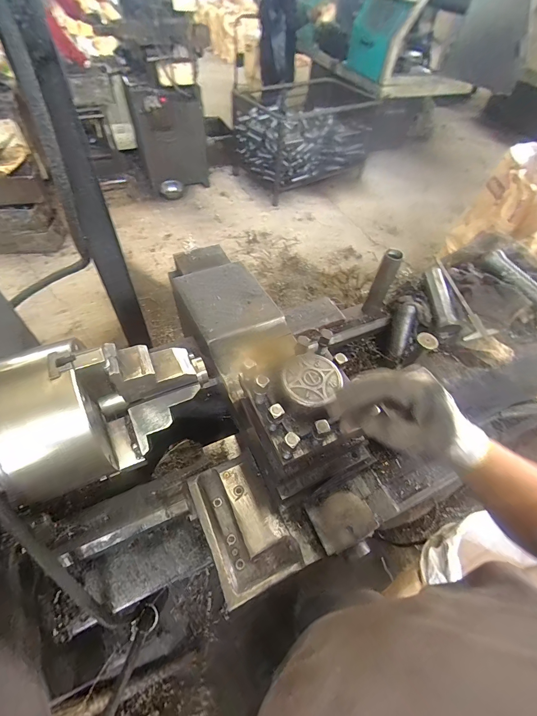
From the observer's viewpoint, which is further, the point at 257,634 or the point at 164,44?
the point at 164,44

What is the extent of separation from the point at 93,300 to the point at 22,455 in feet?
6.152

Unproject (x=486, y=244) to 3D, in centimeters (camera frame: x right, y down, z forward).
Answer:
(68.0, -35.3, 100.4)

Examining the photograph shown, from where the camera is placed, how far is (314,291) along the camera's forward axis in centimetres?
208.6

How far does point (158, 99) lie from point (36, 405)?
253.9 centimetres

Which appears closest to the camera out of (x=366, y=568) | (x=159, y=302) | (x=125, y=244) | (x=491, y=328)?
(x=491, y=328)

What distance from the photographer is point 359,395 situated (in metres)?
0.326

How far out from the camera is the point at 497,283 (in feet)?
2.519

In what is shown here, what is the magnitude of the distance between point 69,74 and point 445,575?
310.8cm

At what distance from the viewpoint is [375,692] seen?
236mm

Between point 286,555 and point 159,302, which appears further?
point 159,302

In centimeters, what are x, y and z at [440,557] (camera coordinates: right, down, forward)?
(45.1, 52.5, 84.6)

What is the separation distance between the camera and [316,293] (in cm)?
207.1

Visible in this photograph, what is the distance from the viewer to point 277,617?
46.12 inches

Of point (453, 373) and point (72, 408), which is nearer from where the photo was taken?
point (72, 408)

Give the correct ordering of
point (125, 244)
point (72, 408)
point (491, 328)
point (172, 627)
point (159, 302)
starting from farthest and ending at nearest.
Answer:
point (125, 244) → point (159, 302) → point (172, 627) → point (491, 328) → point (72, 408)

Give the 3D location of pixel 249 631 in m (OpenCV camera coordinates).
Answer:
(-0.066, 0.968, 1.142)

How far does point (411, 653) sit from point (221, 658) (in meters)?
1.183

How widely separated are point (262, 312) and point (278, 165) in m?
2.239

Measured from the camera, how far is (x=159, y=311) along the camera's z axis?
1.959 m

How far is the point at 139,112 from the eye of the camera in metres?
2.213

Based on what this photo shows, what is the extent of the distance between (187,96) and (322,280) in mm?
1545

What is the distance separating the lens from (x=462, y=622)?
22.8 cm
